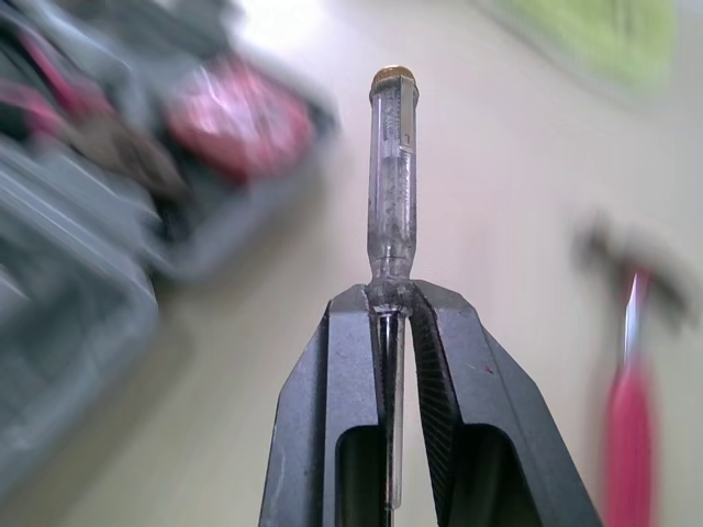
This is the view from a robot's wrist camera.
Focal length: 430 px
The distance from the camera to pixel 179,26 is 0.215 m.
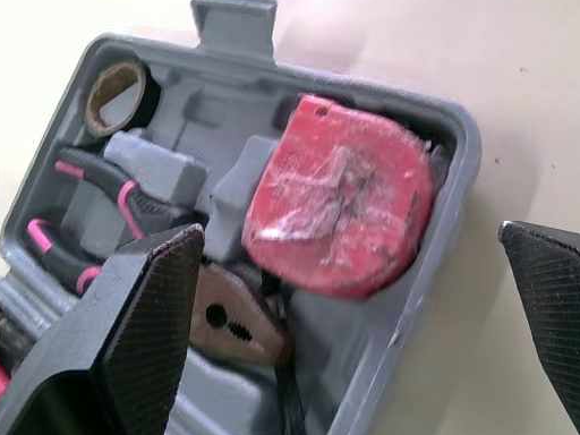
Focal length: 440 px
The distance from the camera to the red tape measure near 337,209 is 0.126 m.
